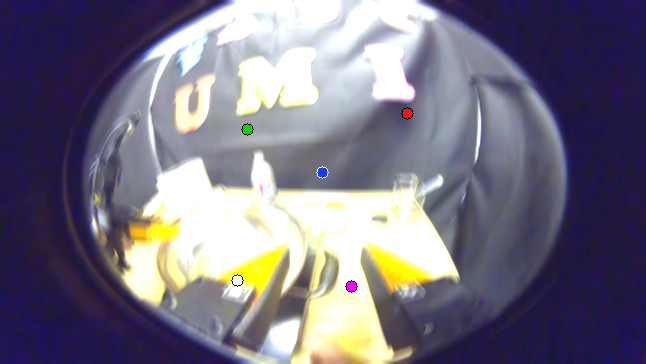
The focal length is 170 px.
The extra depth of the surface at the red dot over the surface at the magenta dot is 28 cm.
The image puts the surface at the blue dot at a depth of 67 cm.
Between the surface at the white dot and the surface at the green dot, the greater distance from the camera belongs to the surface at the green dot.
